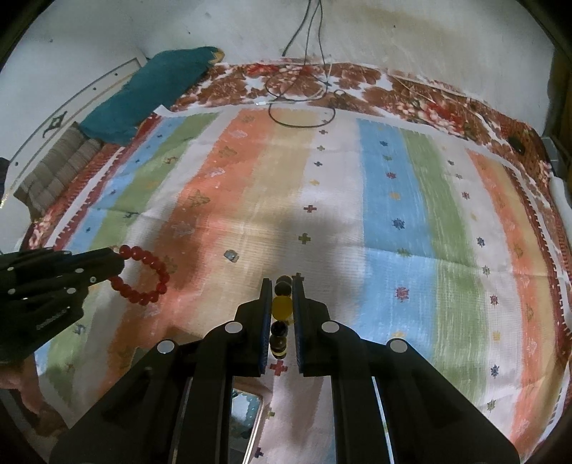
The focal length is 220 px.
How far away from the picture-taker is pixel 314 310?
9.2 cm

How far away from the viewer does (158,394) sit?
0.043m

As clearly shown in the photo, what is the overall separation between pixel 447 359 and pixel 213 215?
402mm

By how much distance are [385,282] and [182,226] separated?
0.311m

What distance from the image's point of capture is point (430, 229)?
30.1 cm

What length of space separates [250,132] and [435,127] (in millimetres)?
545

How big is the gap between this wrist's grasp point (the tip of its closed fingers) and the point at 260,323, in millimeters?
49

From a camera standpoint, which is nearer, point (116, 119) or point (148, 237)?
point (148, 237)

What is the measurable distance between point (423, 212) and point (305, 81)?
0.584 metres

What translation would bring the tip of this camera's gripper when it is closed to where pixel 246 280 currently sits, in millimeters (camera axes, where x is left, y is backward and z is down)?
(51, -146, 24)

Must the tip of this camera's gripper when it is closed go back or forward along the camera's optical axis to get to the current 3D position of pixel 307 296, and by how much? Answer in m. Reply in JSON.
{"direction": "forward", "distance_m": 0.129}

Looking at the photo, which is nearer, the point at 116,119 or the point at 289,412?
the point at 289,412

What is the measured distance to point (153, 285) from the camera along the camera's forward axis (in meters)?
0.267

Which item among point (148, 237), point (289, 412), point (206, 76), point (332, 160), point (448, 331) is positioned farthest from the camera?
point (206, 76)

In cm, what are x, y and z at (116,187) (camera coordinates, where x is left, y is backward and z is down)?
(40.7, -40.7, -11.1)

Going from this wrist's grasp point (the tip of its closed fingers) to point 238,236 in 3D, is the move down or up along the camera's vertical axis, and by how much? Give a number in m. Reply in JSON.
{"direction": "up", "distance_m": 0.032}

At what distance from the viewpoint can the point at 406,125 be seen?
48.7 centimetres

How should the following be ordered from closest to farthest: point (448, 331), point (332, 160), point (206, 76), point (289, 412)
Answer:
point (289, 412) < point (448, 331) < point (332, 160) < point (206, 76)

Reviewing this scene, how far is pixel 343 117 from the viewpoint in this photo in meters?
0.496

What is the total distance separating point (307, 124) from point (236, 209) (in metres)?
0.291

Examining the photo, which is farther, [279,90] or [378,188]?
[279,90]

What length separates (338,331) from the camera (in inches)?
2.96

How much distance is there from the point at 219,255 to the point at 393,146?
0.429 m

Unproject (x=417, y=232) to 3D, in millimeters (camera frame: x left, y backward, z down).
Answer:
(-206, -298, -2)

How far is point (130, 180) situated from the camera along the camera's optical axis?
0.412m

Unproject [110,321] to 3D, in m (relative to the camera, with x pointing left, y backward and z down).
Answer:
(0.259, -0.229, 0.130)

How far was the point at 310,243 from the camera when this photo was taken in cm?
29.8
